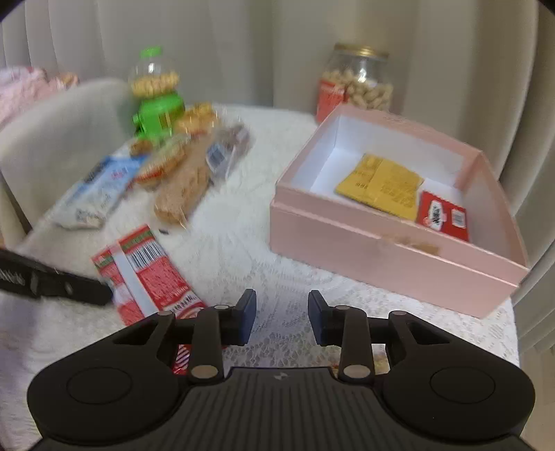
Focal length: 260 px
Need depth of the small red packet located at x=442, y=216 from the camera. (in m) 0.246
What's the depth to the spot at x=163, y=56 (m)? 0.294
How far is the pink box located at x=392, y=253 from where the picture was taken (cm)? 17.0
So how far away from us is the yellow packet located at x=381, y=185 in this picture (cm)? 25.3
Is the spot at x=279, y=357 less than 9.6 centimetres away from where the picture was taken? no
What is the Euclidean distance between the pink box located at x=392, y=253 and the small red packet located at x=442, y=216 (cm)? 13.1
